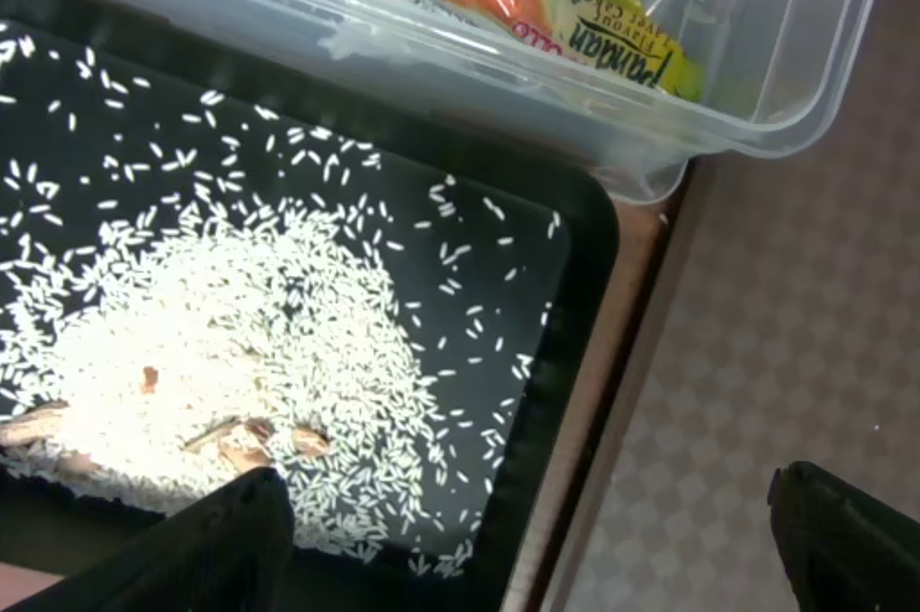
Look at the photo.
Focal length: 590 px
* **L/R of the black tray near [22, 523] w.r.t. gripper:** left
* **vertical aim offset for the black tray, gripper frame:** 10.2 centimeters down
* **the black tray range from camera:** 21.7 centimeters
